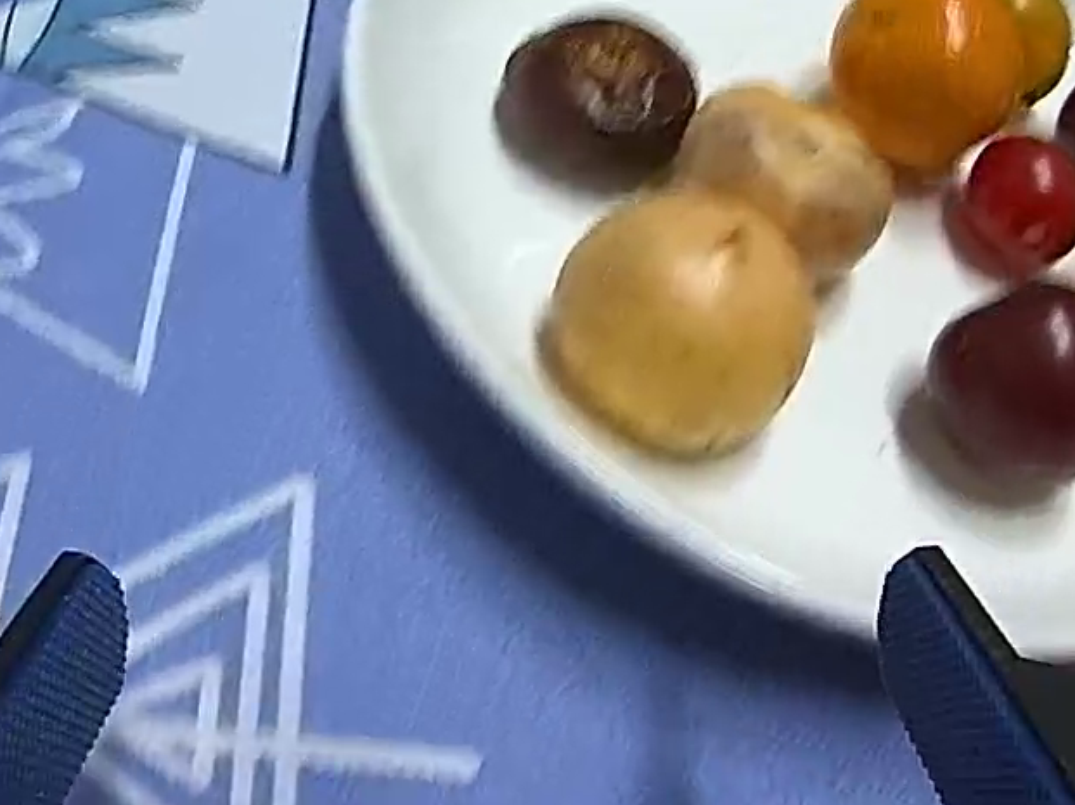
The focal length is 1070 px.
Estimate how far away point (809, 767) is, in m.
0.166
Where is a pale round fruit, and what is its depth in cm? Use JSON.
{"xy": [677, 326], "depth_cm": 17.1}
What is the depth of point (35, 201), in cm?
21.8
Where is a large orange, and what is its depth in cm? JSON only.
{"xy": [928, 68], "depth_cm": 22.7}
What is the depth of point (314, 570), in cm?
17.7
